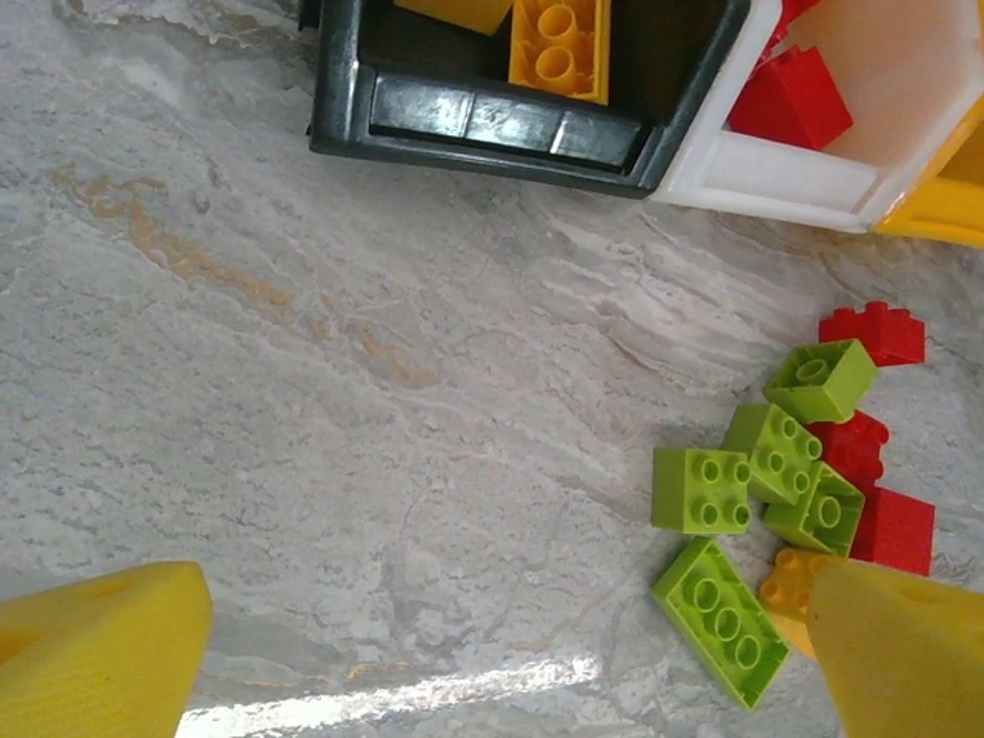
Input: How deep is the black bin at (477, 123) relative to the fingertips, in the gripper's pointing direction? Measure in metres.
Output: 0.128
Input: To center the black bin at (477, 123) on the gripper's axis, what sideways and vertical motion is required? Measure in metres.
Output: 0.009 to the left, then 0.060 up
